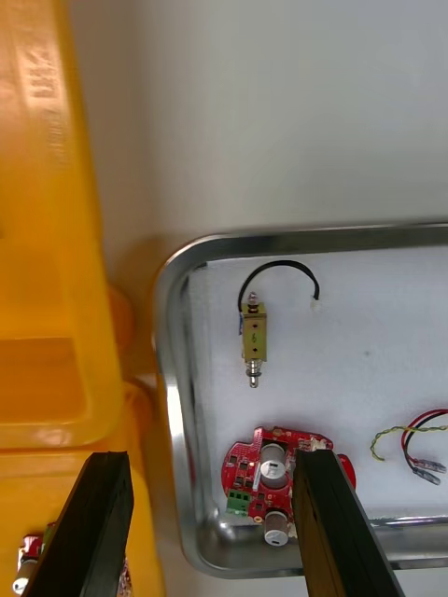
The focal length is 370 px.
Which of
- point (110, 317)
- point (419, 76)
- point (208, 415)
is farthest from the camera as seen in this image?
point (208, 415)

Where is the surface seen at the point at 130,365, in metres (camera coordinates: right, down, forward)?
(-0.052, 0.046, 0.224)

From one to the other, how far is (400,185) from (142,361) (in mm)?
175

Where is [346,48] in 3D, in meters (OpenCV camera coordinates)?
(0.060, -0.110, 0.166)

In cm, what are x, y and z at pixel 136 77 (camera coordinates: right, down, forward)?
(-3.6, -9.7, 16.7)

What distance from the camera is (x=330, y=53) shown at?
0.166 meters

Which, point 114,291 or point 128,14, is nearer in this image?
point 128,14

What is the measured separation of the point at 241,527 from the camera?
0.900 ft

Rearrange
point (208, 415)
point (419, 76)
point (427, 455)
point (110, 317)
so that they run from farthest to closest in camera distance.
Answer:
1. point (427, 455)
2. point (208, 415)
3. point (419, 76)
4. point (110, 317)

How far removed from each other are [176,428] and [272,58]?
0.200m

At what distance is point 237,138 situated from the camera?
0.584 ft

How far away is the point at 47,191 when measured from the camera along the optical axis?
12.2cm

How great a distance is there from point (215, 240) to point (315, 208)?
0.202 feet

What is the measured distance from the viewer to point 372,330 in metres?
0.220

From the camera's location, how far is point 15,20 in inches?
4.08

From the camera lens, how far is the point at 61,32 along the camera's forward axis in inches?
4.14

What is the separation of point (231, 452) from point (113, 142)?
206mm

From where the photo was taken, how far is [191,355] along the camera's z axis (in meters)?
0.218

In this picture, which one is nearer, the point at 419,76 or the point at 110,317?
the point at 110,317

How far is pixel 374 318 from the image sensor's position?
217mm

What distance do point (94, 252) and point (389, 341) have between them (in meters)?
0.182

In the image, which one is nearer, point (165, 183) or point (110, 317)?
point (110, 317)

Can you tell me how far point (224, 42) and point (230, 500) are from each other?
0.277m
